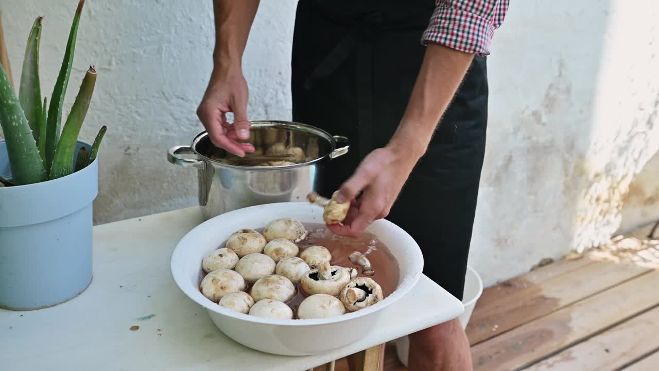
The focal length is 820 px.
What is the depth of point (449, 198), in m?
1.685
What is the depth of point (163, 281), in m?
1.408
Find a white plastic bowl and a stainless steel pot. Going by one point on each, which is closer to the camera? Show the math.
White plastic bowl: pixel (288, 329), depth ≈ 116.4 cm
Stainless steel pot: pixel (258, 179), depth ≈ 145.4 cm
Depths: 116.4 < 145.4
Answer: white plastic bowl
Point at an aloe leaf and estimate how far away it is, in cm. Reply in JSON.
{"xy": [32, 80], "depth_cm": 131.0}
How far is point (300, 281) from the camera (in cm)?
131.6
